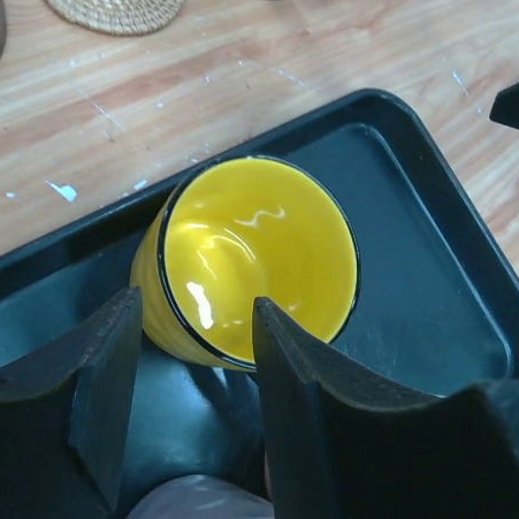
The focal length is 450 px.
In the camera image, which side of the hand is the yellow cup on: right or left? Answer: right
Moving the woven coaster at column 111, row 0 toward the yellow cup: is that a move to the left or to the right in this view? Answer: right
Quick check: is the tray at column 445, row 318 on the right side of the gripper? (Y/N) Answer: Y
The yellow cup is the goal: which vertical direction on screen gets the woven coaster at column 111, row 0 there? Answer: down
